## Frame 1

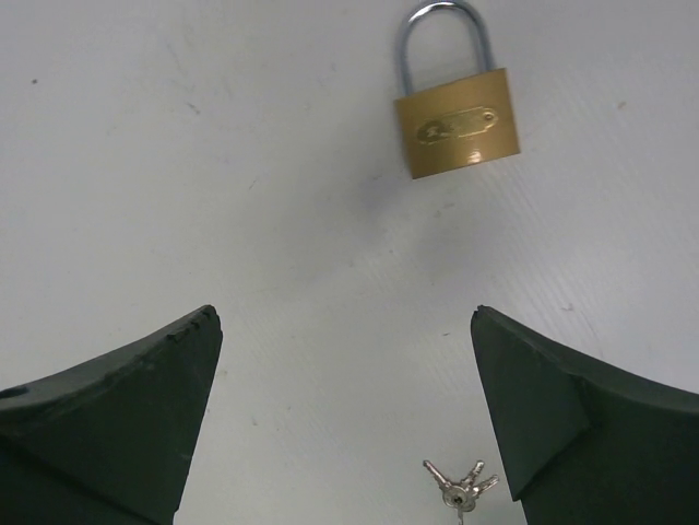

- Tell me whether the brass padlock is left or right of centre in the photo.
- Right.
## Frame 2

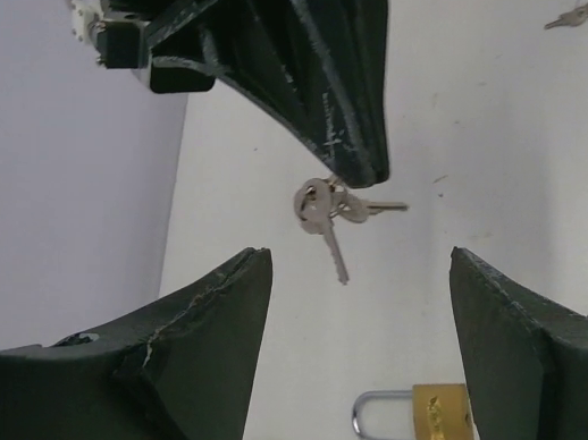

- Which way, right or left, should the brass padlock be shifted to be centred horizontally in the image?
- Left.
